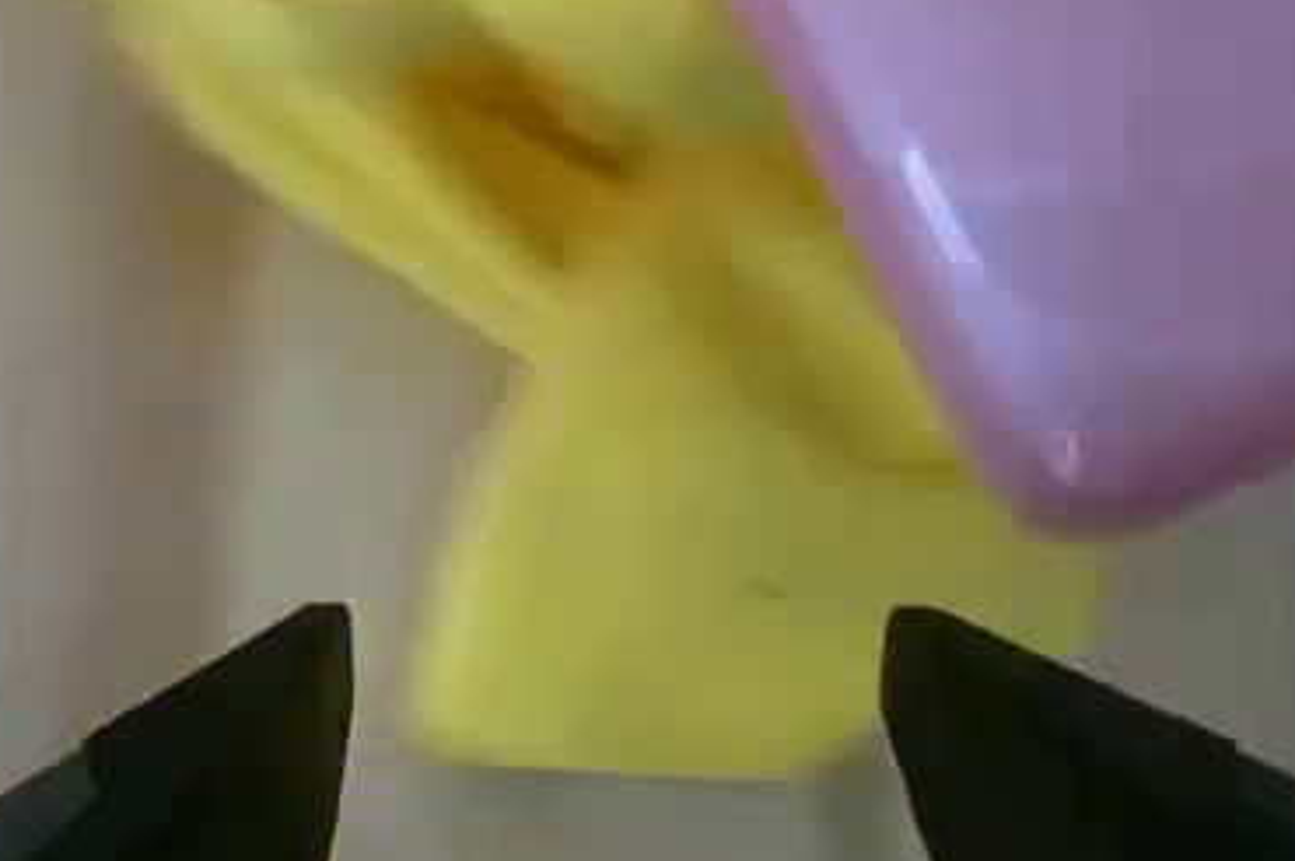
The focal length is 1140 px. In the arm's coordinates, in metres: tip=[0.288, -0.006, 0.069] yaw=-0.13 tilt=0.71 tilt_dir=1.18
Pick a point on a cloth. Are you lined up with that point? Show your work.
Cloth: pixel (761, 516)
Where the gripper would land if lowered vertically: (489, 729)
Error right in the picture: about 0.041 m
Error up in the picture: about 0.033 m
Picture right, in the arm's axes = (cos(yaw), sin(yaw)) = (cos(-0.13), sin(-0.13)) = (0.992, -0.130)
Picture up, in the arm's axes = (-sin(yaw), cos(yaw)) = (0.130, 0.992)
Move = error right * picture right + error up * picture up = 0.041 * (0.992, -0.130) + 0.033 * (0.130, 0.992) = (0.045, 0.027) m
New position = tip + move = (0.288, -0.006) + (0.045, 0.027) = (0.333, 0.021) m
Distance to move = sqrt(0.045^2 + 0.027^2) = 0.052 m
Lined up (within 0.02 m)? 0.052 >= 0.02, so no
